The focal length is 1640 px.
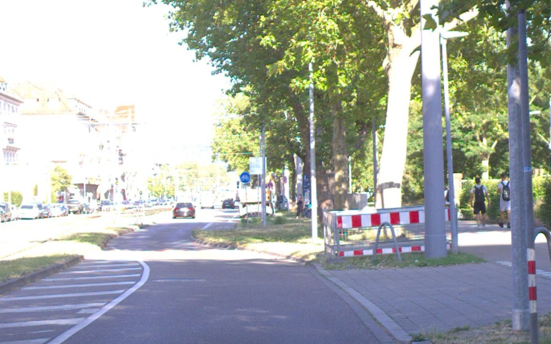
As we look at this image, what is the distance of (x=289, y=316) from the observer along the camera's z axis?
1905 centimetres

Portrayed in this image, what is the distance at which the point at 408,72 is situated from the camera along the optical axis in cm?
4040

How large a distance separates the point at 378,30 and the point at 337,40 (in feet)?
4.17

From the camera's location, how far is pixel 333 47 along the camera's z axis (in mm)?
43225

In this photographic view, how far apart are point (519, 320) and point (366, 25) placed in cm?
2698

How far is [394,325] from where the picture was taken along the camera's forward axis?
17.8 metres

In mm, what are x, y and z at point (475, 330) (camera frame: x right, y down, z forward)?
(1932, 1525, 15856)

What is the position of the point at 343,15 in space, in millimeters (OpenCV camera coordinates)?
(1789, -4108, 43400)

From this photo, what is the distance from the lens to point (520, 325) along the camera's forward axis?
1629 cm

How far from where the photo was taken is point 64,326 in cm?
1756

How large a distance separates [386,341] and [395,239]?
2134cm

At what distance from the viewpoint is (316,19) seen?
43069 mm

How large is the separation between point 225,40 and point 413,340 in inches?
1816

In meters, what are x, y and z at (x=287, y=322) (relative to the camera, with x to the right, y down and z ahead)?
(0.13, 1.65, 18.09)

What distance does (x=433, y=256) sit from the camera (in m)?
31.8

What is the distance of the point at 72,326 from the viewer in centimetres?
1746
